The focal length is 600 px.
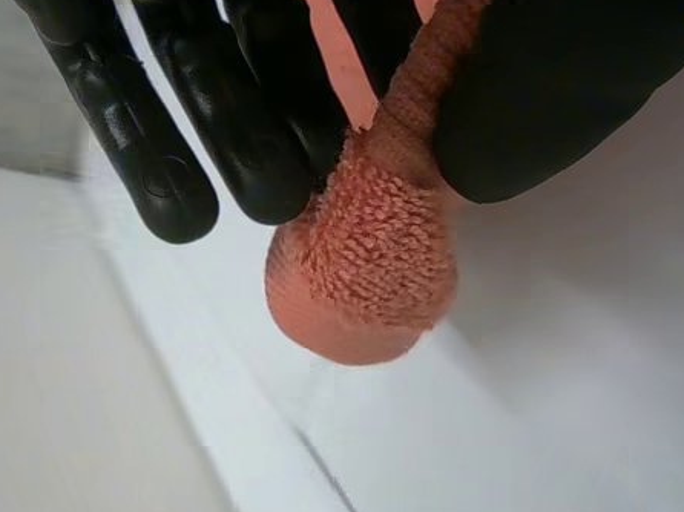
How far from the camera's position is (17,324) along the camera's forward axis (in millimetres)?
439

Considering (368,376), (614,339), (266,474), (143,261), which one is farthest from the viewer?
(143,261)

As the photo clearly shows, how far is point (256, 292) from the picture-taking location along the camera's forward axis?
35.4 cm

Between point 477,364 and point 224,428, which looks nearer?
point 477,364

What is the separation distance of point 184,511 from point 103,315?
19.8 cm

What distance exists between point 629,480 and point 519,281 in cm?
7.4

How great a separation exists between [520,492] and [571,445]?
0.029 metres

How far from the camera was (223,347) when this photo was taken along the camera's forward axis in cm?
38.0

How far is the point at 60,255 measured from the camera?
548 mm

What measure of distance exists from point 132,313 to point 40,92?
1.099 ft

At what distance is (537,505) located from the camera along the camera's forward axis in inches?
8.54

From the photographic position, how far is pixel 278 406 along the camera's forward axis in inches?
12.96

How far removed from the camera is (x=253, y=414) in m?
0.348

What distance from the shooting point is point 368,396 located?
0.909 ft

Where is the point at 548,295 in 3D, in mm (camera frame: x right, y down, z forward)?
(74, 14, 216)

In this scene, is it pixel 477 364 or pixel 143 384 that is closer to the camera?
pixel 477 364

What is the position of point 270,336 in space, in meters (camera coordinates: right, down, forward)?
(-0.040, 0.045, 0.339)

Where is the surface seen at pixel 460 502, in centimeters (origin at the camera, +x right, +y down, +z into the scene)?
(4.6, 9.6, 23.8)

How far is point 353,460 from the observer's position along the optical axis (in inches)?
11.08

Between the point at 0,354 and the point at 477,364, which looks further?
the point at 0,354

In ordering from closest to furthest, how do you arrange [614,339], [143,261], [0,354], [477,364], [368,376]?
1. [614,339]
2. [477,364]
3. [368,376]
4. [0,354]
5. [143,261]

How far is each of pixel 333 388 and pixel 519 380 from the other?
10.3 cm

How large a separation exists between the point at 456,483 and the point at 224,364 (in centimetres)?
18.3
